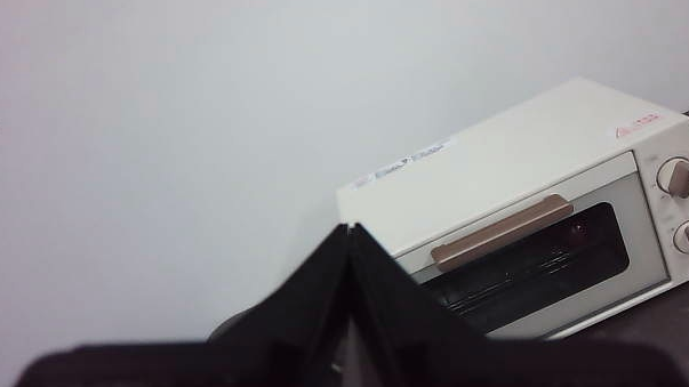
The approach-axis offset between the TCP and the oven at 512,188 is 354 millimetres.
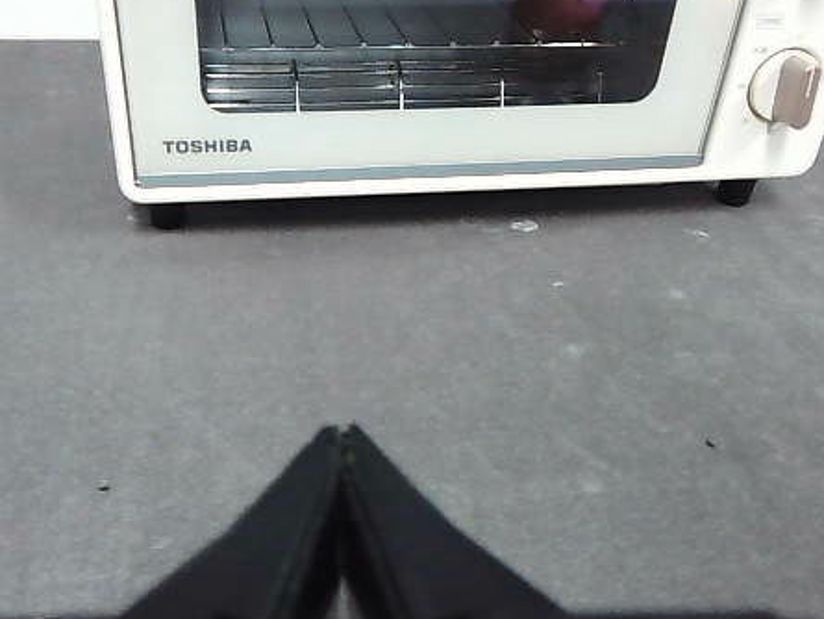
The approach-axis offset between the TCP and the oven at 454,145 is 311 millimetres.
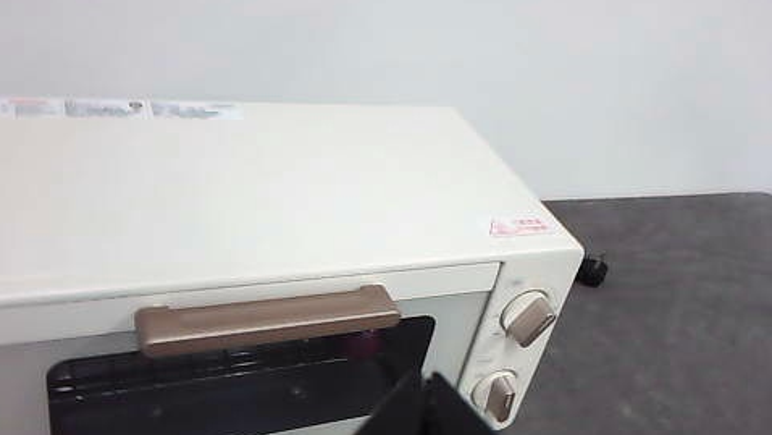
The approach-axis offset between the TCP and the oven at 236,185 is 332 millimetres.
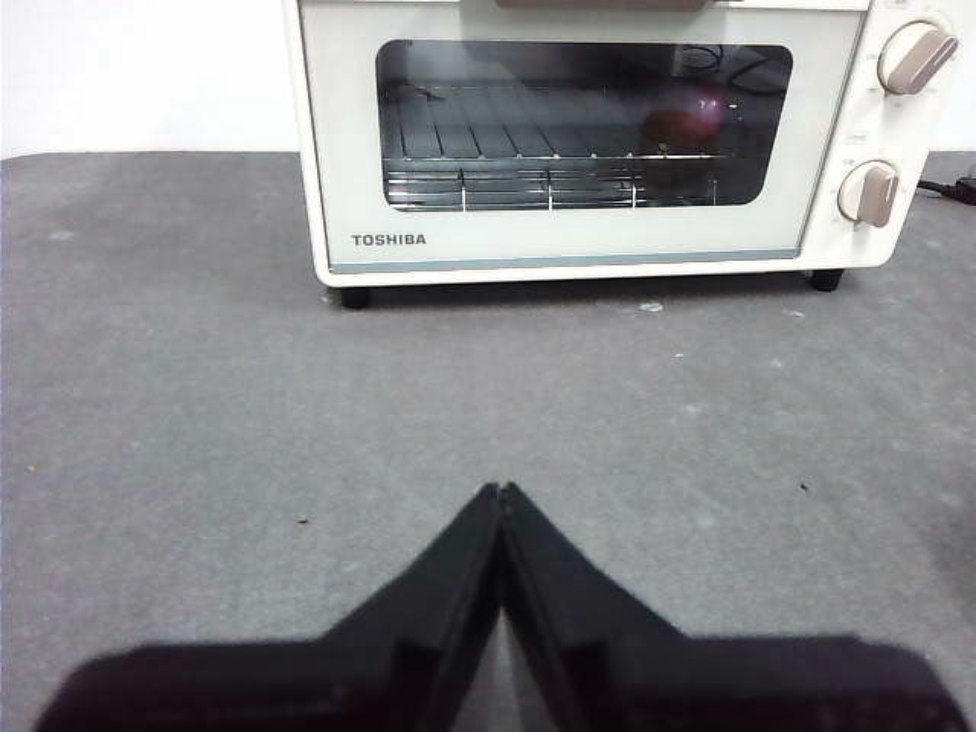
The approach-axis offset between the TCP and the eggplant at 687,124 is 300 millimetres.
